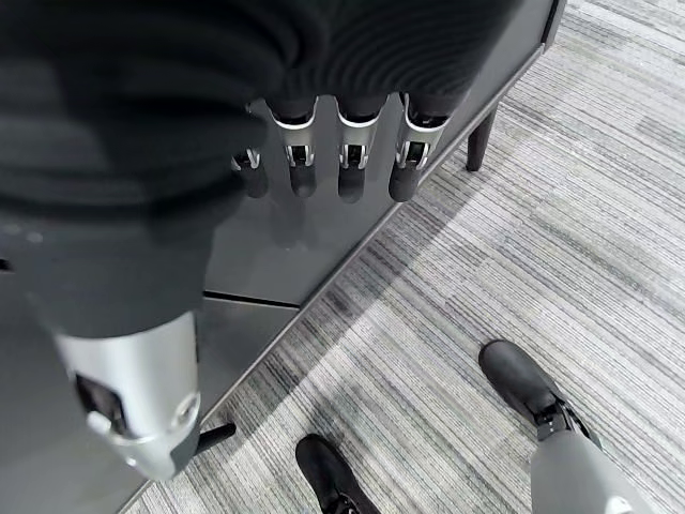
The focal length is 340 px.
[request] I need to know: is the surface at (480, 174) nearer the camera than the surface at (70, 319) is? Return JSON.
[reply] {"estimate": false}
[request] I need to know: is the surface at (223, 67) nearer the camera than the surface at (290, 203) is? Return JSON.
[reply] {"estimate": true}
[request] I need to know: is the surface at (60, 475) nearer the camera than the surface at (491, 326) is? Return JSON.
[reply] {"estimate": true}
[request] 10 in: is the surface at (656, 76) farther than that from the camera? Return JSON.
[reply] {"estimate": true}
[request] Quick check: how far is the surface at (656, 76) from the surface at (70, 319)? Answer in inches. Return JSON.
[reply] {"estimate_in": 32.8}
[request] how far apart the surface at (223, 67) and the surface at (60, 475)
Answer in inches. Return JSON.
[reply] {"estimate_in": 14.7}
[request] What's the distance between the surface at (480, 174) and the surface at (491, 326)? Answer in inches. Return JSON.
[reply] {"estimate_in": 10.5}
